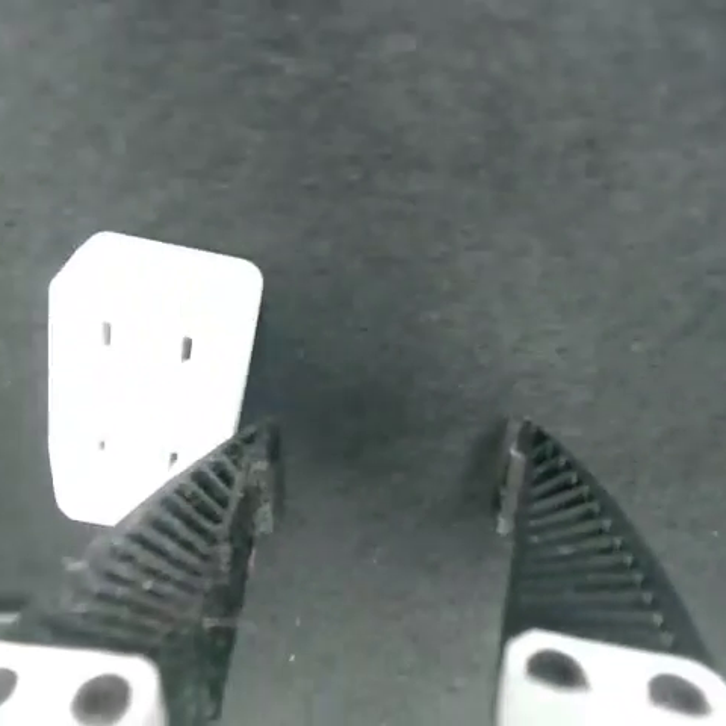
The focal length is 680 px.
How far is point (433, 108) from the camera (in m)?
0.102
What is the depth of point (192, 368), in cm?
11.8
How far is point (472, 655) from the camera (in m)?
0.158
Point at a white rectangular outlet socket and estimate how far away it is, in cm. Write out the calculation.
Location: (153, 321)
Endpoints: (49, 368), (241, 402)
Apparent size = sqrt((241 - 49)^2 + (402 - 368)^2) = 195 px
True size: about 3.3 cm
Distance = focal length * true size / apparent size = 680 * 3.3 / 195 = 11.5 cm
